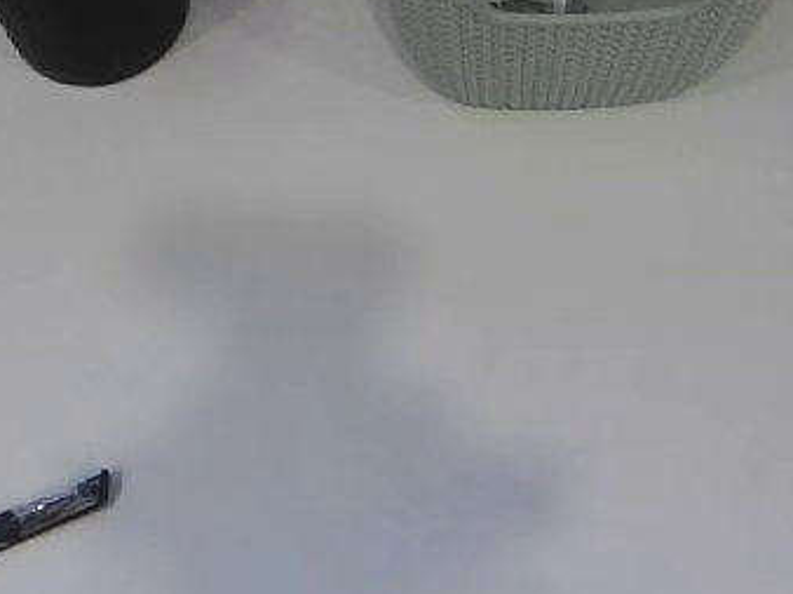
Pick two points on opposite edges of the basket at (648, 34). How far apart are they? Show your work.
Physical size: about 13.2 cm
Opposite edges: (388, 30), (751, 30)
Size in pixels = 751 - 388 = 363 px
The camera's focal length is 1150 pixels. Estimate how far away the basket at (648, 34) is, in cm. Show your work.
Depth = focal length * physical size / size in pixels = 1150 * 13.2 / 363 = 41.8 cm
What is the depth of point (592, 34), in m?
0.39
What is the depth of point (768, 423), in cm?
42.2
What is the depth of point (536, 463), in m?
0.43
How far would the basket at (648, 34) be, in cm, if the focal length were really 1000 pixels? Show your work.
Depth = focal length * physical size / size in pixels = 1000 * 13.2 / 363 = 36.4 cm
